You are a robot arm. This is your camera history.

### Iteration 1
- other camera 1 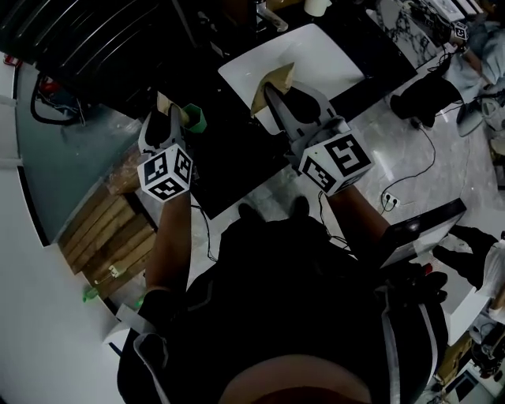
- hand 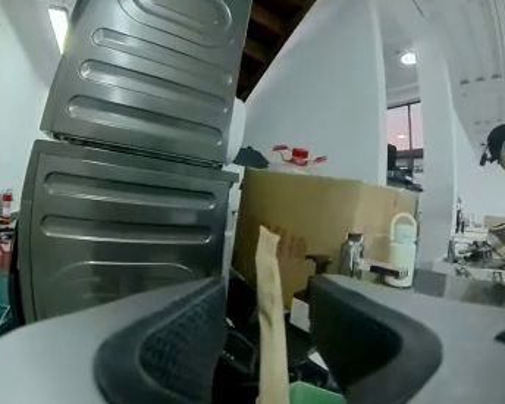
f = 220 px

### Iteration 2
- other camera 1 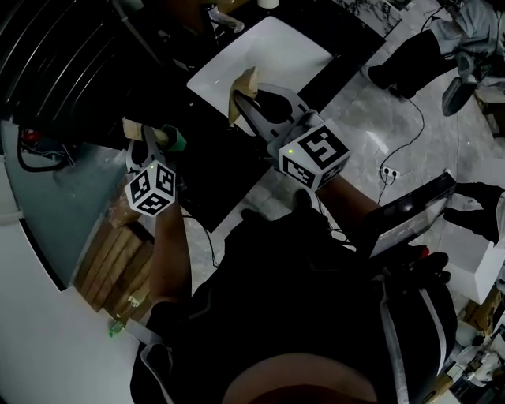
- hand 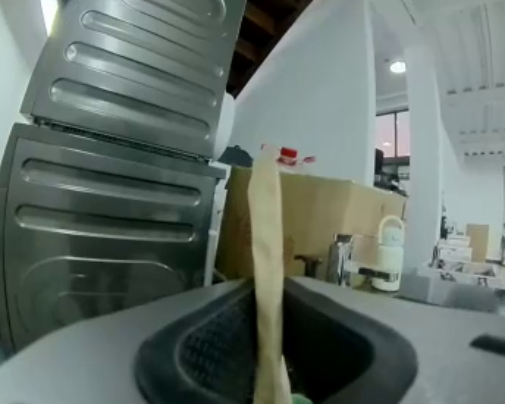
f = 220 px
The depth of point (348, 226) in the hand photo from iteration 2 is 546 mm.
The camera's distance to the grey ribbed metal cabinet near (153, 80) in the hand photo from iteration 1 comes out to 480 mm.
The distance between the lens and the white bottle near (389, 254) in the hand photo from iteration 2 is 588 mm.
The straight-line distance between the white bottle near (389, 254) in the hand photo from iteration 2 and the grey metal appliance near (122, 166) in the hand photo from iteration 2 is 745 mm.
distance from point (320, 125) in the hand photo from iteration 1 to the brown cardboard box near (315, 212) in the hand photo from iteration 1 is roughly 921 mm
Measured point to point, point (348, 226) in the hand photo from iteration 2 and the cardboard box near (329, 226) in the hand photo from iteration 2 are 50 mm apart.
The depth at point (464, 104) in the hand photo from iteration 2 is 2256 mm.
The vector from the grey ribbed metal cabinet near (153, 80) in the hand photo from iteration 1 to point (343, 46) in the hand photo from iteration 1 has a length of 1322 mm.
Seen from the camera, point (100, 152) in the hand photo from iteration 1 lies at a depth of 442 mm.
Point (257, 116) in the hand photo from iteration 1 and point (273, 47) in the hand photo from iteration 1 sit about 660 mm from each other.
